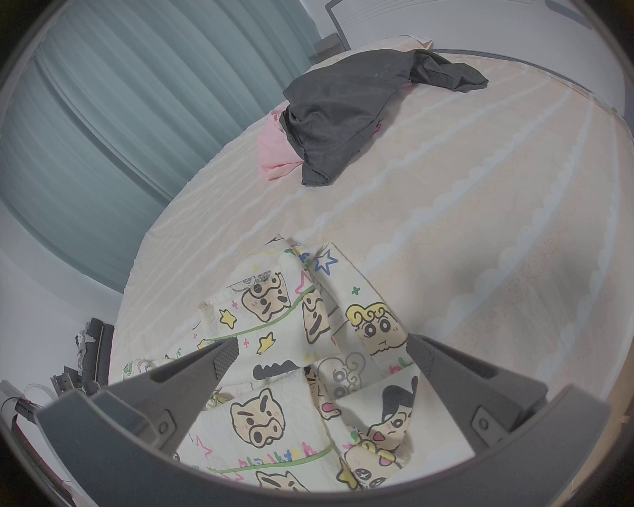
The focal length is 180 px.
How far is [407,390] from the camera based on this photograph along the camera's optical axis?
8.8cm

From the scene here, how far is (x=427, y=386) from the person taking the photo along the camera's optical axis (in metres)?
0.088

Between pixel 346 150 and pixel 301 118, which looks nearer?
pixel 346 150

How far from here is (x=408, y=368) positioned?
9.8 centimetres

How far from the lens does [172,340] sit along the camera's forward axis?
9.38 inches

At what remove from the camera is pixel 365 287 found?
0.472 feet

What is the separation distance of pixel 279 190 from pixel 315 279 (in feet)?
0.599

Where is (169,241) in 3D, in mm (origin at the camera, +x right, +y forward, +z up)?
(-507, 508, 38)

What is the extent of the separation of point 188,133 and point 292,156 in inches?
51.70

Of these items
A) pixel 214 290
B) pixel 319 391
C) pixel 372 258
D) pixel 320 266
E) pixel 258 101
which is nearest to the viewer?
pixel 319 391

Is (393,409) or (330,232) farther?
(330,232)

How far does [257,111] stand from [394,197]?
1.423 m

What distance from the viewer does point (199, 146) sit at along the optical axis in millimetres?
1062

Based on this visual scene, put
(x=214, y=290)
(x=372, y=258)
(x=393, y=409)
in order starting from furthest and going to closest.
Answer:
(x=214, y=290) → (x=372, y=258) → (x=393, y=409)

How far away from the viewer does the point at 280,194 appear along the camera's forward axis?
10.88 inches

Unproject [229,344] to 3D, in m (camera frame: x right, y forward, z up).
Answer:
(-0.045, 0.081, -0.047)

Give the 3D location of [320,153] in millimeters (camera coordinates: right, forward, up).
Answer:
(5, 235, 142)

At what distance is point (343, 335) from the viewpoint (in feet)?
0.436

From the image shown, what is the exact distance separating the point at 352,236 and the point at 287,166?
0.675 feet

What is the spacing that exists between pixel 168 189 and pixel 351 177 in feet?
5.321

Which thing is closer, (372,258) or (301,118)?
(372,258)

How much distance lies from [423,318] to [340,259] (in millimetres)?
88

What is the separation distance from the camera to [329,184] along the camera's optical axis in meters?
0.231
